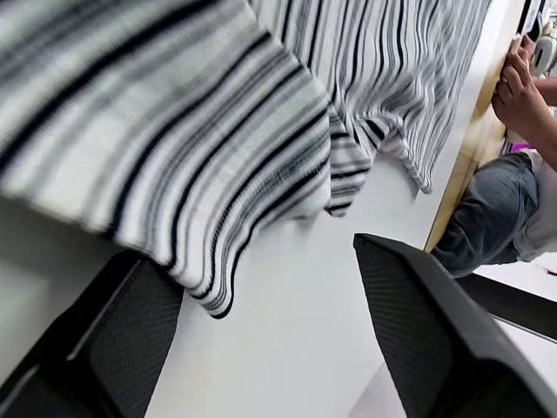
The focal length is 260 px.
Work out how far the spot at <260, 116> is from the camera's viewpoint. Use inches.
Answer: 3 in
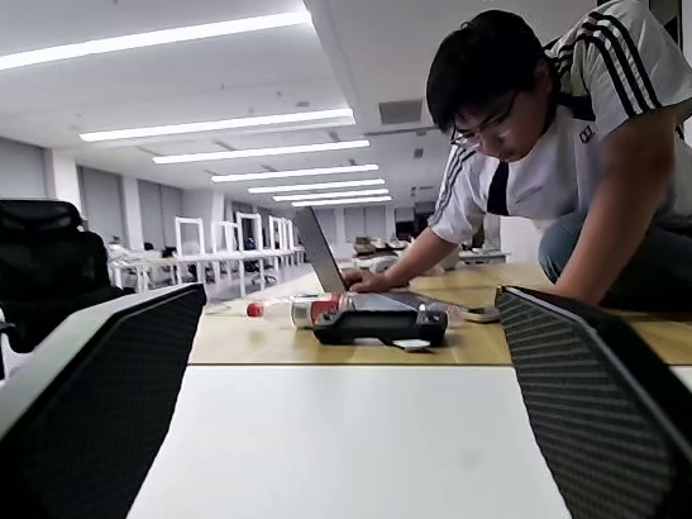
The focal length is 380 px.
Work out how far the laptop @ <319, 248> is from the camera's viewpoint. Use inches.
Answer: 31 in
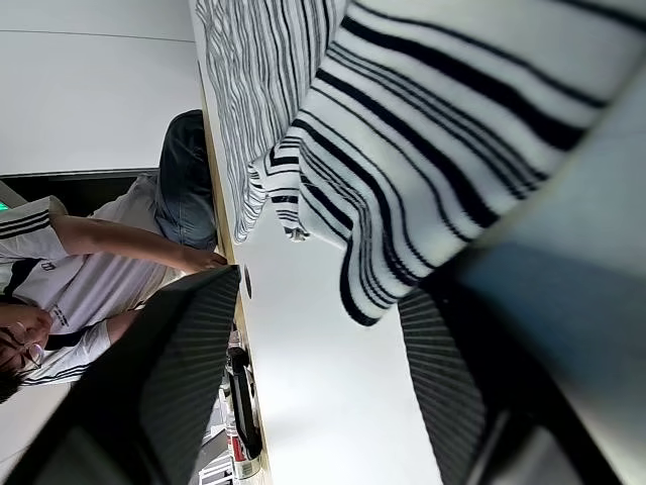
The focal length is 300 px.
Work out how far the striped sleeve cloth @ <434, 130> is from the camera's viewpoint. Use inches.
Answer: 3 in
